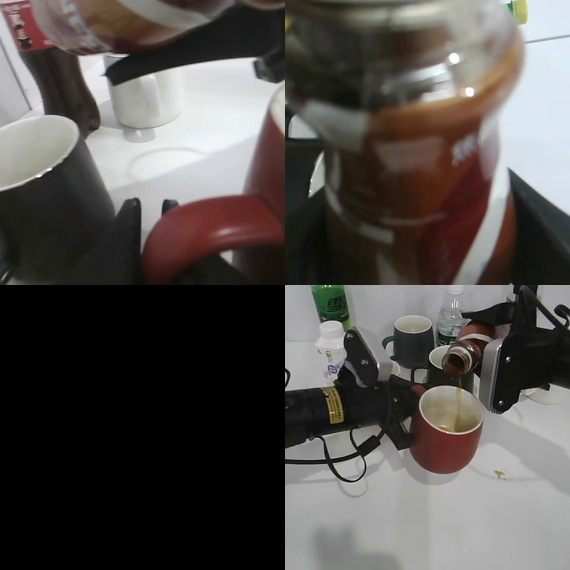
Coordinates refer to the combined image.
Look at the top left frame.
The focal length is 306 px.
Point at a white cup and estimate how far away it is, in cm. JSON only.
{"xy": [144, 93], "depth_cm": 31.7}
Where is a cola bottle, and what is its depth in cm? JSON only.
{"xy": [56, 68], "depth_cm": 31.3}
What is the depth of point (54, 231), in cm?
18.9
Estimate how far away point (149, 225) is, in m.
0.235
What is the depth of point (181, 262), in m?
0.073
